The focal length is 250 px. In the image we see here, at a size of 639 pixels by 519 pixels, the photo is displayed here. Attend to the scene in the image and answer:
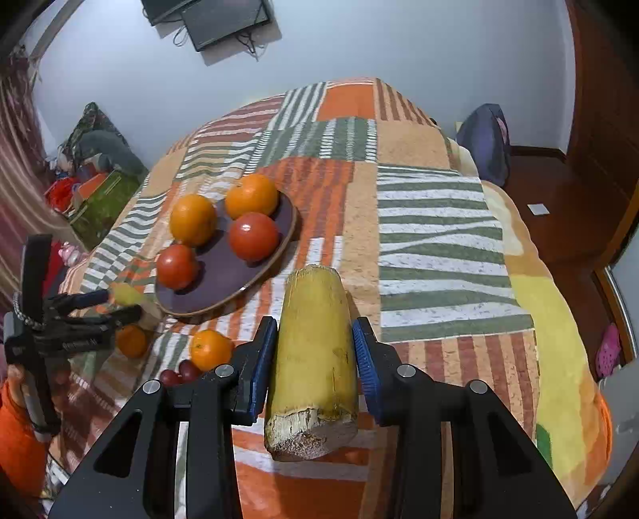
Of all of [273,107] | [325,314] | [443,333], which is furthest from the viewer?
[273,107]

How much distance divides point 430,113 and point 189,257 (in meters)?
1.392

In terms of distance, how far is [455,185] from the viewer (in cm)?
23.3

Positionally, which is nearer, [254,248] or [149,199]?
[254,248]

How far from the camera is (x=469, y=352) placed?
0.136 meters

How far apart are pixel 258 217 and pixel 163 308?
13.8 centimetres

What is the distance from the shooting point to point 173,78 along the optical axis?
0.894 m

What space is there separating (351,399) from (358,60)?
1.324m

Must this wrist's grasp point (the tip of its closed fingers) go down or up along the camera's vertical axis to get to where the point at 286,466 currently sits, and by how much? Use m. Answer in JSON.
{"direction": "down", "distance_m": 0.085}

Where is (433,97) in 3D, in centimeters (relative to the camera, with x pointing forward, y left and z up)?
(97.3, -64.6, 89.2)

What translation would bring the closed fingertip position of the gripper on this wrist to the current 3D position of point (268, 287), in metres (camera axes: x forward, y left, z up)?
(0.081, 0.039, 0.017)

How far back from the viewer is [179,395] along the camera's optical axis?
66mm

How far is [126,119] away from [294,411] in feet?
5.847

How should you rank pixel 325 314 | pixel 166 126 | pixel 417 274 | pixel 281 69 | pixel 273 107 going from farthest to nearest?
pixel 166 126, pixel 281 69, pixel 273 107, pixel 417 274, pixel 325 314

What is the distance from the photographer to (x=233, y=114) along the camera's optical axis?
1.684 feet

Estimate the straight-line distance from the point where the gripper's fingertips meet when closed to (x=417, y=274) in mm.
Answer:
101

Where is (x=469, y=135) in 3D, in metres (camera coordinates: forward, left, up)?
(0.945, -0.800, 0.657)

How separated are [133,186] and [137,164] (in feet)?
0.558

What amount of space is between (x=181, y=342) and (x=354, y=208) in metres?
0.220

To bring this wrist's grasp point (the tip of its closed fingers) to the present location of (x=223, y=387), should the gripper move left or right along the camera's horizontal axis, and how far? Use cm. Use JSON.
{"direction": "left", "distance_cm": 3.0}

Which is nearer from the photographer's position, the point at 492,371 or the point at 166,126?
the point at 492,371

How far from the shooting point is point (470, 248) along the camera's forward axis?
0.605ft

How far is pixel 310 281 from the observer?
12.3 centimetres

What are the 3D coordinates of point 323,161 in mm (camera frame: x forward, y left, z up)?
(351, -17, 155)

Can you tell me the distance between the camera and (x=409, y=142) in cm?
34.3

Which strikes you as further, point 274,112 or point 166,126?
point 166,126

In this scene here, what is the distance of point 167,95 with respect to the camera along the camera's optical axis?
0.964 meters
